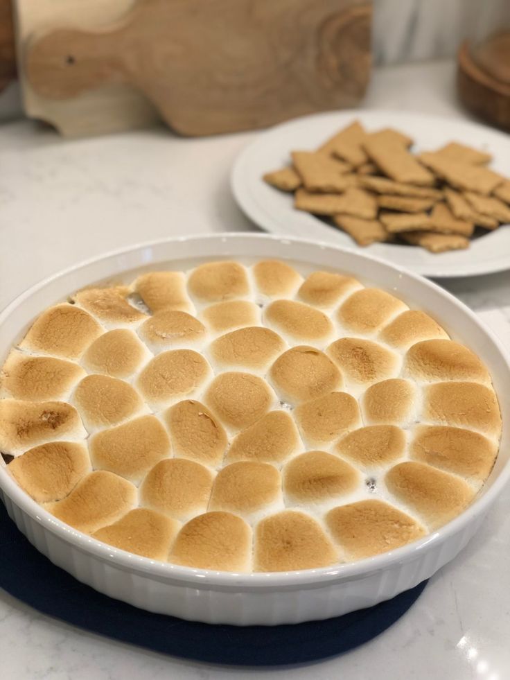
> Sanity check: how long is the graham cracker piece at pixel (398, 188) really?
6.2 cm
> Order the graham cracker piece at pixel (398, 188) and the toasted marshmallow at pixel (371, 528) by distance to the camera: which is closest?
the toasted marshmallow
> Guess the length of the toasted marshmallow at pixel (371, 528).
5.1 cm
